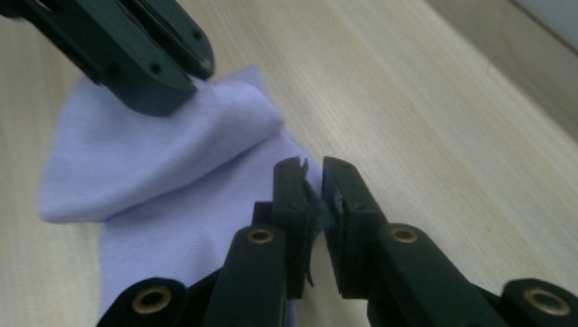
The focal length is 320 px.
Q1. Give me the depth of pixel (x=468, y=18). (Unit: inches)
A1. 5.9

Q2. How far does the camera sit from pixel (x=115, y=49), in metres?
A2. 0.077

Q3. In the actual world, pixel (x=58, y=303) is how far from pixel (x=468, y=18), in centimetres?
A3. 21.3

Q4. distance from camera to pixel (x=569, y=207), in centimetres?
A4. 11.7

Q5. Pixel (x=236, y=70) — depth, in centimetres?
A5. 15.2

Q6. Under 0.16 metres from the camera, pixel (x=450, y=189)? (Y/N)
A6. Y.

